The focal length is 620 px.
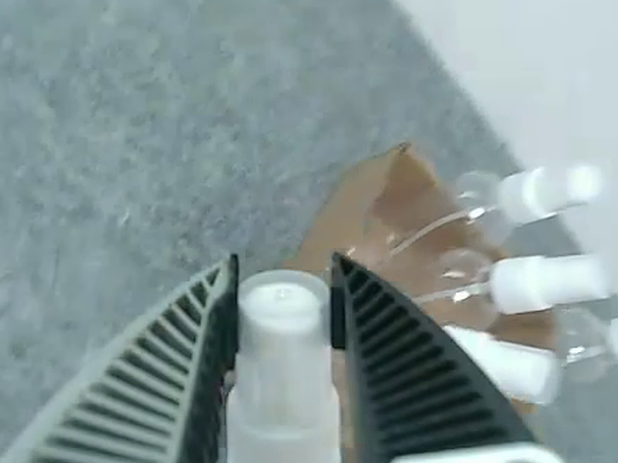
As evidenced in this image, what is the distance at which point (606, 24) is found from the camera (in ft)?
1.31

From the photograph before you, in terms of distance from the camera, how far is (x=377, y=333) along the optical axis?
0.370ft

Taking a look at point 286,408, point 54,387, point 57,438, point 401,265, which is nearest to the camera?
point 57,438

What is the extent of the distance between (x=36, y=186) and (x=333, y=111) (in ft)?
0.53

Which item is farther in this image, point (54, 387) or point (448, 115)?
point (448, 115)

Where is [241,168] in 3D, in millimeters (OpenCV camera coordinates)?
(-33, -31, 305)

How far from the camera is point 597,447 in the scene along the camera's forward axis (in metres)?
0.45

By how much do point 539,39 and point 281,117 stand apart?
0.718 ft

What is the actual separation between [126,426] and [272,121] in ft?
0.81

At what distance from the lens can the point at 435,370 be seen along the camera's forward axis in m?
0.10

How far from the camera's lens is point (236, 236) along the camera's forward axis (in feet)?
0.97

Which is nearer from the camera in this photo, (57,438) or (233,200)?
(57,438)

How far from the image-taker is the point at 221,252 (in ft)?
0.95

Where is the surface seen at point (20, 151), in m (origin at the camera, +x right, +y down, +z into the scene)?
(-0.115, -0.032, 0.252)

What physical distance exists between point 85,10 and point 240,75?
0.254ft

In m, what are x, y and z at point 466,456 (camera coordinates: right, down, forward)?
(0.020, 0.028, 0.080)

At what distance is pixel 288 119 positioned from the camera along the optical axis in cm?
32.7

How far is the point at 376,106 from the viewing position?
14.41 inches

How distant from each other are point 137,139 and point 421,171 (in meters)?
0.15

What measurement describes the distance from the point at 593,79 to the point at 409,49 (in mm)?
139

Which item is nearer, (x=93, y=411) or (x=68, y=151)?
(x=93, y=411)

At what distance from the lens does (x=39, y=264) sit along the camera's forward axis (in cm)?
24.7

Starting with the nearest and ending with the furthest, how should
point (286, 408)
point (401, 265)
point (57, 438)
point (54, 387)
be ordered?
point (57, 438) → point (286, 408) → point (54, 387) → point (401, 265)
